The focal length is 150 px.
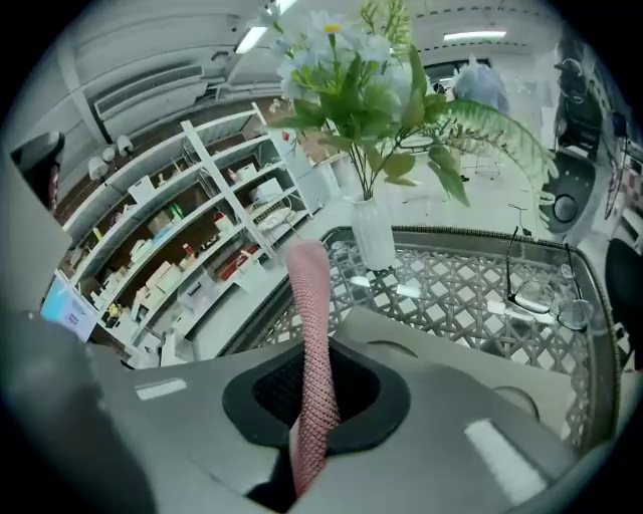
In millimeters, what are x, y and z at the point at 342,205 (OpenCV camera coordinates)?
(348, -941, 2490)

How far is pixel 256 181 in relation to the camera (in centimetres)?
222.4

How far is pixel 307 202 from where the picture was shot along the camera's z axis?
8.050 ft

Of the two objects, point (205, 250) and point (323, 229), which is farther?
point (323, 229)

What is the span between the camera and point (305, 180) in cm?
238.5

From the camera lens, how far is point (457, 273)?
0.641 feet

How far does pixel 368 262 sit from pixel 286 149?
2.569 meters

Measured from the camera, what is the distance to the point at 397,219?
4.951ft

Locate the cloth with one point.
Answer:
(309,322)

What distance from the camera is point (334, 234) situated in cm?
40.8

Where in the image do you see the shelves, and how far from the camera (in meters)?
(191, 236), 1.720 meters

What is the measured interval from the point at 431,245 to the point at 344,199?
8.351 feet

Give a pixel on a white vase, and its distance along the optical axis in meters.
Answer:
(374, 232), 0.214 meters

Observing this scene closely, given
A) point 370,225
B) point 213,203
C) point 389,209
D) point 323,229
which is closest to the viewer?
point 370,225

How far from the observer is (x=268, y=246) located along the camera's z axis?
2082 millimetres

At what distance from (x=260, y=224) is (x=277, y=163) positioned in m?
0.999

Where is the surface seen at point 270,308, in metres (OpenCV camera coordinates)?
(-0.102, 0.097, 0.289)

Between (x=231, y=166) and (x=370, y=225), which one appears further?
(x=231, y=166)

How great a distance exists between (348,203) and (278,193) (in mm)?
1143

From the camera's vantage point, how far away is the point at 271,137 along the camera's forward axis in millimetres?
1745

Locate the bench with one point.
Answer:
(472,292)

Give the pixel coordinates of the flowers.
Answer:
[352, 71]
